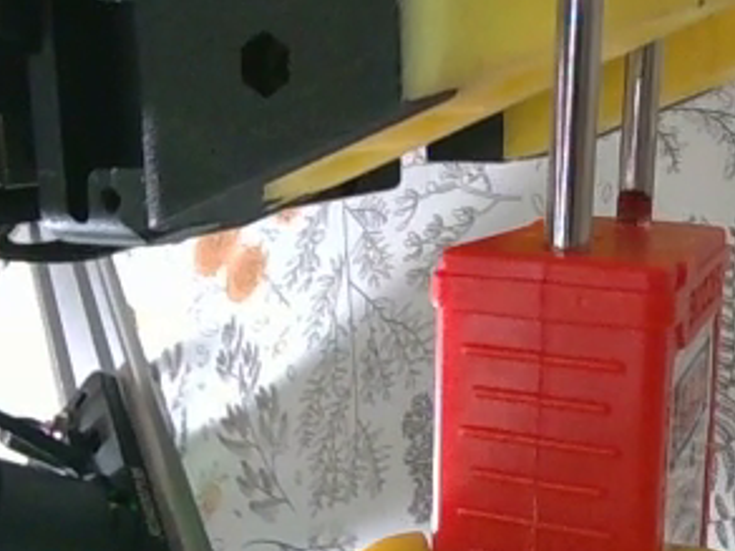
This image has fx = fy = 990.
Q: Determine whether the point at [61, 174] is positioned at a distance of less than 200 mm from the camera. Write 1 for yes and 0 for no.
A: 1
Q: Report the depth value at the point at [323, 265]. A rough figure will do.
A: 426 mm
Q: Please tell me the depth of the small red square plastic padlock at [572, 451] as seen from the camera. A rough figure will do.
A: 78 mm
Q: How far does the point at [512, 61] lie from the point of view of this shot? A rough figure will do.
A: 87 mm
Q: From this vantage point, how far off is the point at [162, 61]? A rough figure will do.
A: 100 mm
